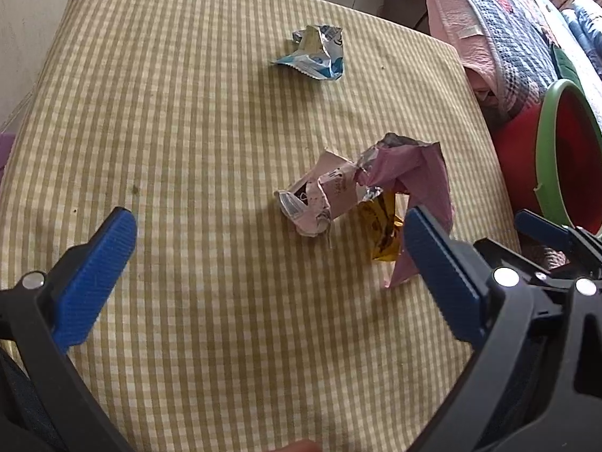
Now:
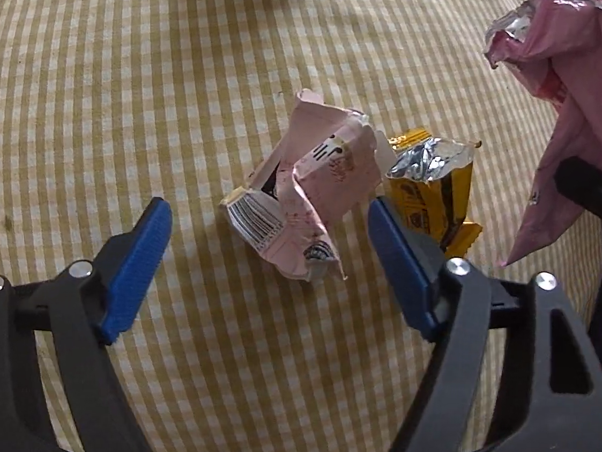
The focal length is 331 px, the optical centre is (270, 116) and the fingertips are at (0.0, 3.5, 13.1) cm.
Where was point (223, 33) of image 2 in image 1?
[278, 110]
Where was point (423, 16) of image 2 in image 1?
[393, 117]
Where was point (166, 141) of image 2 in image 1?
[245, 161]
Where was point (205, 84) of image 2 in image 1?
[267, 135]
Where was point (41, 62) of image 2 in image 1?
[168, 100]
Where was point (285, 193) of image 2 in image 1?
[312, 189]
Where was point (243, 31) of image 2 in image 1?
[289, 111]
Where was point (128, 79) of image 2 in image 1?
[225, 124]
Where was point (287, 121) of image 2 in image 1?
[309, 162]
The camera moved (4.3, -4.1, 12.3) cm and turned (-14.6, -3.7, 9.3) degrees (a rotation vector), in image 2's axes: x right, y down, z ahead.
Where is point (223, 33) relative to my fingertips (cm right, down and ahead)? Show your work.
In image 1: (278, 110)
Lens distortion: small
With the camera's turn undone = (278, 110) rotated by (14.6, 3.7, -9.3) degrees = (292, 20)
Parallax in x = 292 - 223 = 69 px
Pixels from centre = 292 - 270 = 22 px
Depth = (focal length * move right - pixels from centre * move ahead) / parallax = (331 * 4.3 - 22 * 12.3) / 69 = (1423.3 - 270.6) / 69 = 1152.7 / 69 = 16.7 cm
Right of the camera ~ -2.5 cm
Down from the camera ~ -4.3 cm
From the fingertips = (right, down, depth) - fingertips = (-2.5, -4.3, 16.7) - (0.0, 3.5, 13.1) = (-2.5, -7.8, 3.6) cm
Between the fingers? no
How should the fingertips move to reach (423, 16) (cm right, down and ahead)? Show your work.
In image 1: (393, 117)
Lens distortion: too large to triangulate
Depth by eye ~ 20.2 cm
Right of the camera ~ 10.5 cm
Down from the camera ~ -6.8 cm
From the fingertips = (right, down, depth) - fingertips = (10.5, -6.8, 20.2) - (0.0, 3.5, 13.1) = (10.5, -10.3, 7.1) cm
Between the fingers? no
